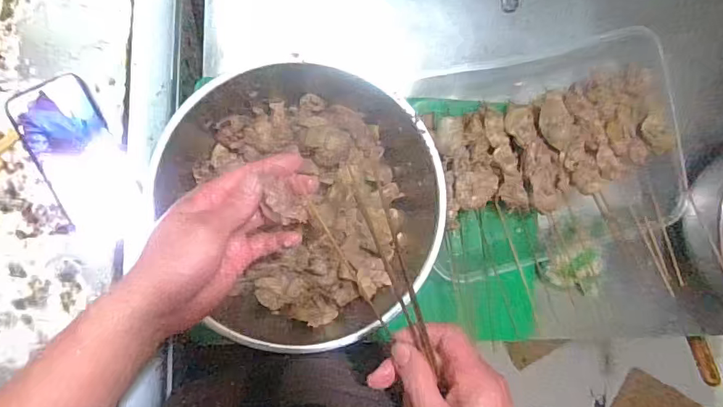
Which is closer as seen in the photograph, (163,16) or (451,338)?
(451,338)

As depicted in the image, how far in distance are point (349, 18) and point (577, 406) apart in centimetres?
151.2

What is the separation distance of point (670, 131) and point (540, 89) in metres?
0.170

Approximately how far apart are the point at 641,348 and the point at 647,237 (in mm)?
1242

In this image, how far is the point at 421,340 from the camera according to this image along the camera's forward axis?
373 millimetres

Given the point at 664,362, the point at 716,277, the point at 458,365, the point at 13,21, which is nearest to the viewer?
the point at 458,365

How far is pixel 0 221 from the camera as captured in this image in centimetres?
49.5

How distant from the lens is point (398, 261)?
1.908 ft

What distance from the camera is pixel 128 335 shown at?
336 mm

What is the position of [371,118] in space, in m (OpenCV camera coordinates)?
(0.011, -0.097, 0.547)

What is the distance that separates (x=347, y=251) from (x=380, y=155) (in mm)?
125

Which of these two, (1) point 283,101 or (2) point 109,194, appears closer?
(2) point 109,194

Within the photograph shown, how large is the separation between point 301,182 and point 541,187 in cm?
32.0

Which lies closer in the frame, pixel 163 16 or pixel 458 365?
pixel 458 365

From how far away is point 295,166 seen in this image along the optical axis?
420 mm

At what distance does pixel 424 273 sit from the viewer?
0.512 metres

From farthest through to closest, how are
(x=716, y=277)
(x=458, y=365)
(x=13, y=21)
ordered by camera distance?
(x=716, y=277)
(x=13, y=21)
(x=458, y=365)

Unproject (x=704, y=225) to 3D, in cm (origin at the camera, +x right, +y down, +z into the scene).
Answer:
(45.7, 2.9, 63.6)

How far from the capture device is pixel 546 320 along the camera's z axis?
1551 millimetres

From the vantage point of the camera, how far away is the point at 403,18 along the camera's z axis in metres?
0.656

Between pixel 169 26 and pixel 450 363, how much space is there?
0.469 metres

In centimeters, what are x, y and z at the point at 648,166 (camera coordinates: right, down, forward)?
(37.6, -4.8, 62.4)

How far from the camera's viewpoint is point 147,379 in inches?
21.02
